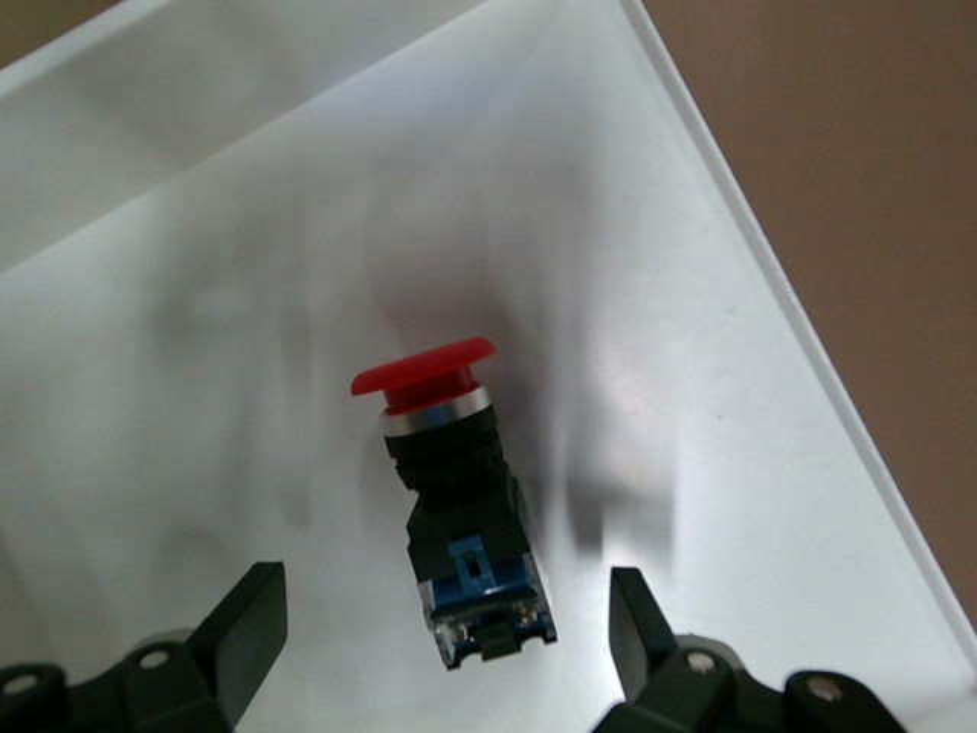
Operator: Give the distance from the end effector fingertips to the button at (452, 497). In cm, please.
Robot: 3.2 cm.
